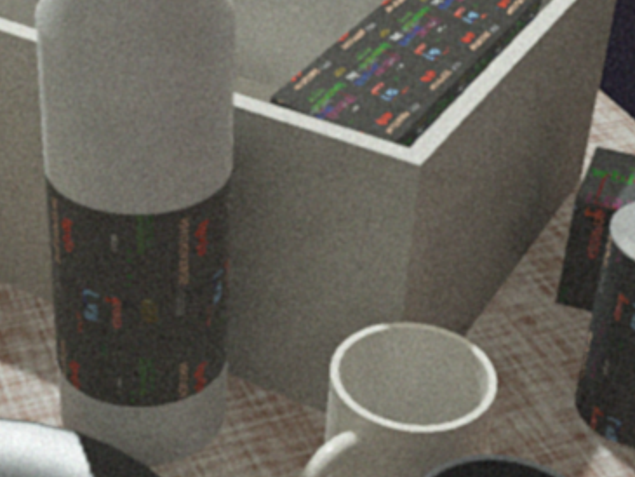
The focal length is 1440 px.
Prompt: Quick check: how far is point x=458, y=213 from the bottle at x=138, y=162? No need to be exact. Reply in plain English.
Response: Best guess: 19 centimeters.

Prompt: Is the gap between the camera and point x=602, y=127 smaller than 44 centimeters? (Y/N)
Response: N

Prompt: Can you tell how far the bottle at x=138, y=162 is from the camera? No need to be exact. Reply in plain English.
Response: Close to 62 centimeters.

Prompt: How far away does point x=228, y=190 sit from the point where this was shot? No need to be exact. Reply in plain English.
Response: About 67 centimeters.

Prompt: distance camera point x=153, y=416
No need to be exact. Reply in plain English.
Response: 71 centimeters or so.

